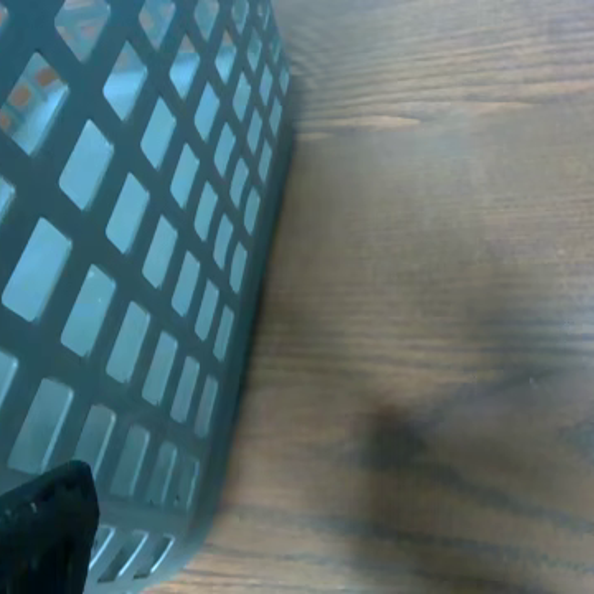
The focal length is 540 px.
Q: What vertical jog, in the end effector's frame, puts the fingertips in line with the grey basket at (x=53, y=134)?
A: up: 5.0 centimetres
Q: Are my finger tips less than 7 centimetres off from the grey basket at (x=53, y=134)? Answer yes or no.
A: no
